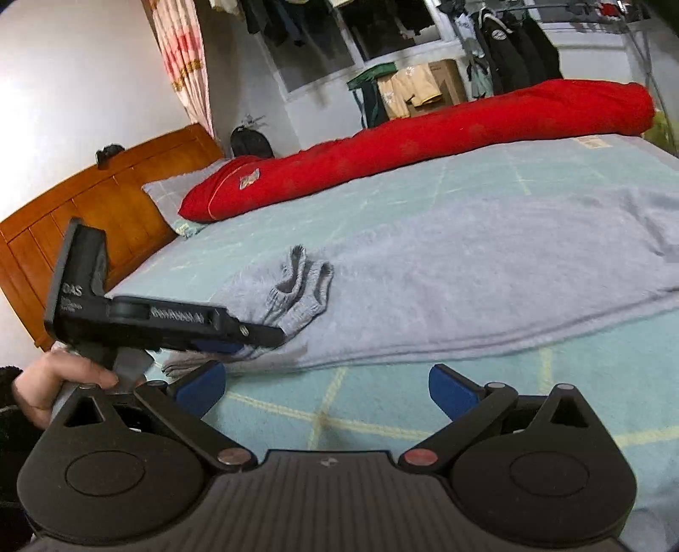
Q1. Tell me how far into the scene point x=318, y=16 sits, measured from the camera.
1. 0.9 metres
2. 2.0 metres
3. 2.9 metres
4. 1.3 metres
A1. 2. 2.0 metres

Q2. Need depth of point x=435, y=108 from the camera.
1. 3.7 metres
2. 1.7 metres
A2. 2. 1.7 metres

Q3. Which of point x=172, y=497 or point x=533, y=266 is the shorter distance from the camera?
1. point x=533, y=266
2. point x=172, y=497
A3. 2. point x=172, y=497

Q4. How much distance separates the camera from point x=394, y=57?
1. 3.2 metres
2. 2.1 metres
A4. 2. 2.1 metres

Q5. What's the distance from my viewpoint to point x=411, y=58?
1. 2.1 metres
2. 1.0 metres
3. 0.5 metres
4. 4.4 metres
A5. 1. 2.1 metres

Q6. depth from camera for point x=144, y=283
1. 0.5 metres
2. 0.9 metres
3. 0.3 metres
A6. 2. 0.9 metres

